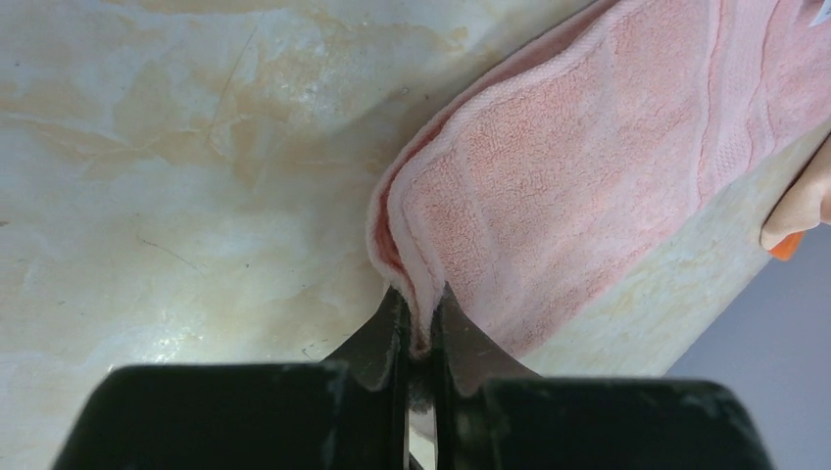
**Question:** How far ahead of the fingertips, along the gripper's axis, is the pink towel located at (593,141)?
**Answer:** around 7.8 cm

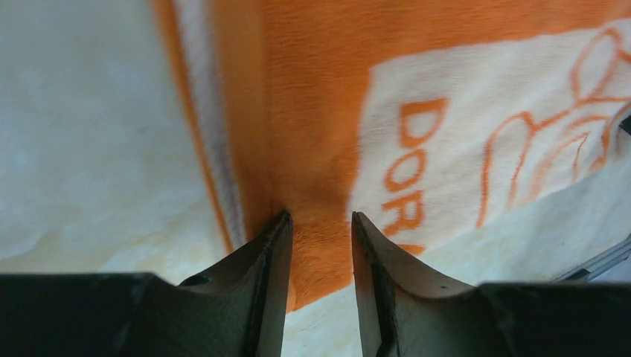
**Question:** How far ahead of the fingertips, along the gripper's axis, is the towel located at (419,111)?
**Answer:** around 4.5 cm

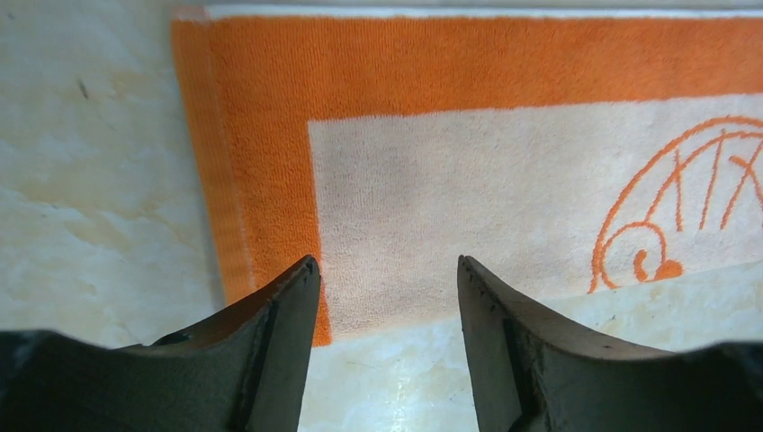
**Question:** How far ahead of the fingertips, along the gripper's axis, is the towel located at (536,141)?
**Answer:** around 10.3 cm

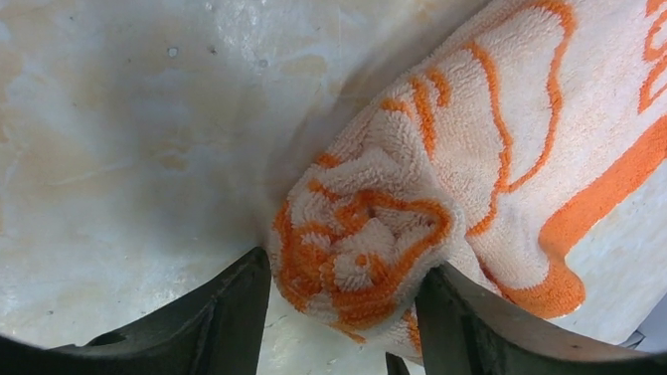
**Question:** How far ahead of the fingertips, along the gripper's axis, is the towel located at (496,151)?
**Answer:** around 3.5 cm

